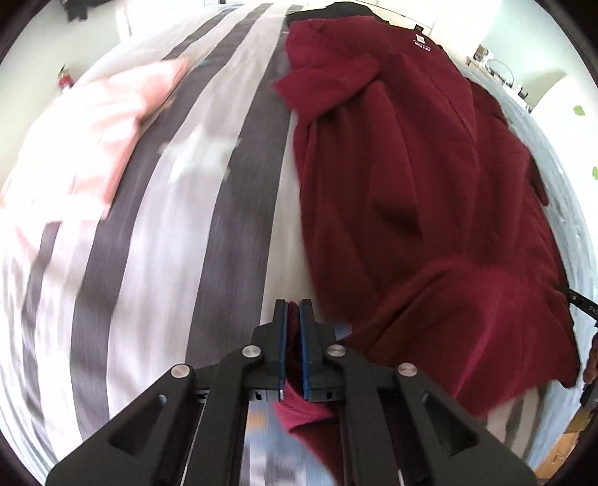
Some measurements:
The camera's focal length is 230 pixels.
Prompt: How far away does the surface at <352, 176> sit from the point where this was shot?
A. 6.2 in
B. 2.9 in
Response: A

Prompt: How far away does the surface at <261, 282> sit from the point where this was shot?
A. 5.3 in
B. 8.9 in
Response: A

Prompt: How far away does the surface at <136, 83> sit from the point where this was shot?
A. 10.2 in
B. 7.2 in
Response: B

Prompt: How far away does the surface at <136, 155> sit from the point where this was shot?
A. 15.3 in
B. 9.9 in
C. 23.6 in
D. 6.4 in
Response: D

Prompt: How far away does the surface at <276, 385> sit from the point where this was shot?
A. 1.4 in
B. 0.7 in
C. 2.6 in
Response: C

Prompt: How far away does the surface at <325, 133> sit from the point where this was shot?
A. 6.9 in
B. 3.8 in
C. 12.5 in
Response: A

